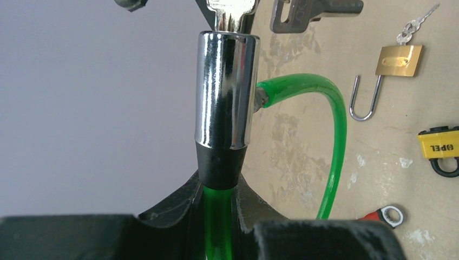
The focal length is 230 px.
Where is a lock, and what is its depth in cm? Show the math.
Location: (439, 139)
Edge pixels: (438, 127), (438, 173)
Size in the image = 173 - 127 = 46 px
Physical size ≈ 6.3 cm
Depth = focal length * physical size / size in the image = 230 * 6.3 / 46 = 31.5 cm
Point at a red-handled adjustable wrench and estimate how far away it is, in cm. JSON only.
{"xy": [380, 213], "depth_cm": 37.6}
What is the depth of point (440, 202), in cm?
32.2
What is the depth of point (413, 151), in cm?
34.8
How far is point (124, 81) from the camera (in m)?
0.637
